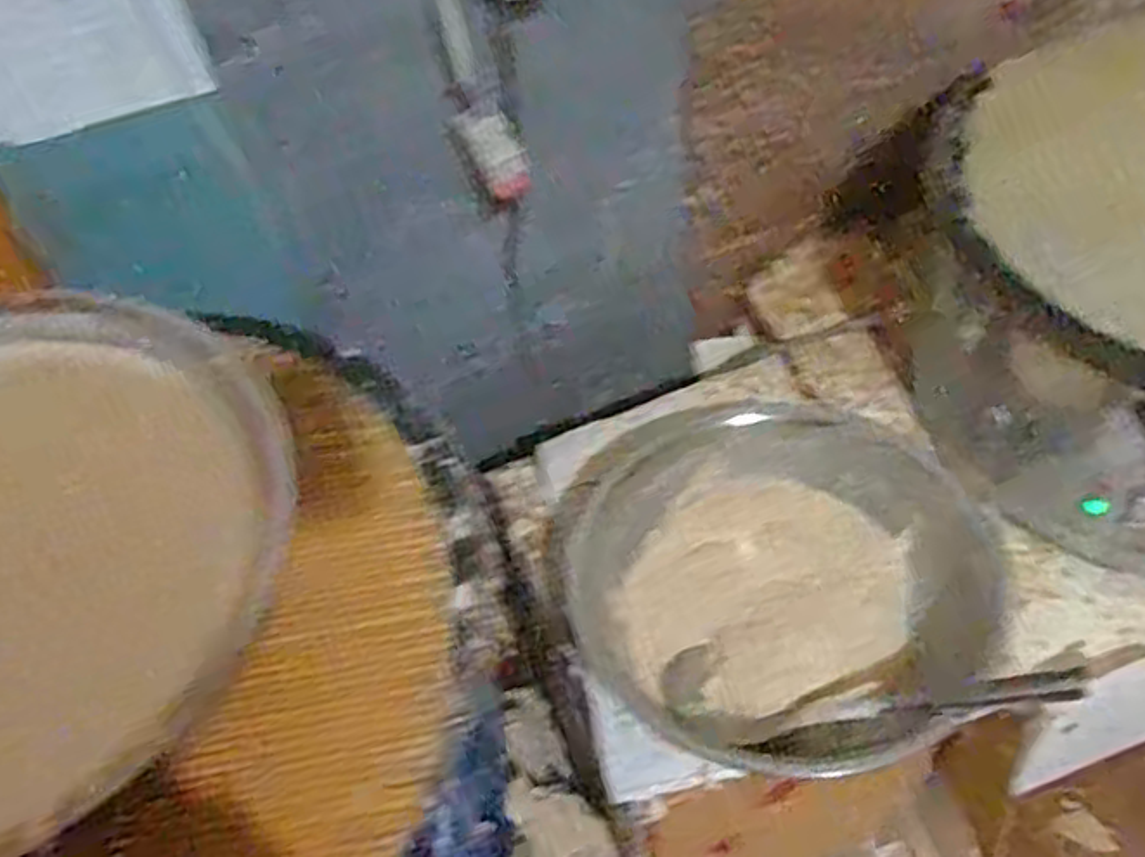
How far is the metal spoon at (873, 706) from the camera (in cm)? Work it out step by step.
Opposite edges: (663, 674), (1081, 698)
Physical size parallel to the image plane ≈ 35.2 cm
Apparent size = √((1081 - 663)² + (698 - 674)²) = 419 px
Focal length ≈ 1030 px
Depth = focal length × physical size / apparent size = 1030 × 35.2 / 419 = 86.5 cm
